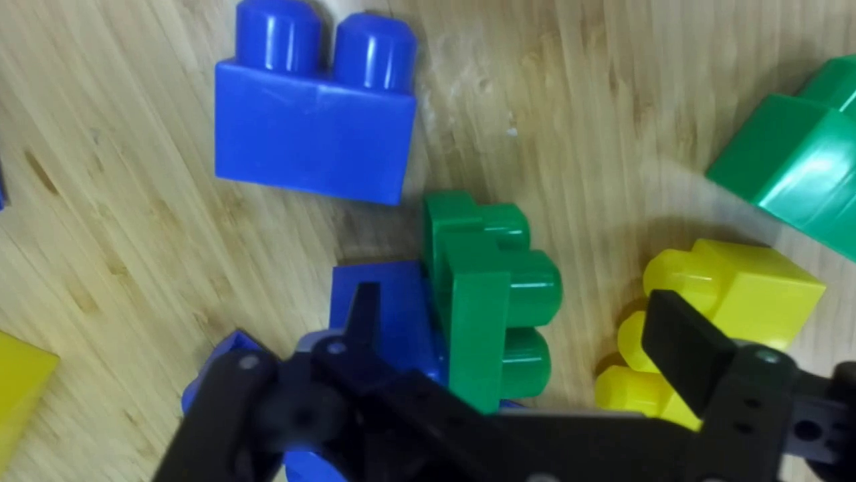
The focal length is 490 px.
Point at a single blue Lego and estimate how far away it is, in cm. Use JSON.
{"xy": [315, 127], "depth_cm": 15.6}
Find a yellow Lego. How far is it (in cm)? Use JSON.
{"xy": [756, 294], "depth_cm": 19.0}
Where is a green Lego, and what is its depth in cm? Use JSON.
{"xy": [478, 301], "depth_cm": 14.8}
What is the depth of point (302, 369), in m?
0.114
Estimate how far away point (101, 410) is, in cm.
25.9
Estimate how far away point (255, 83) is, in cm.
15.1
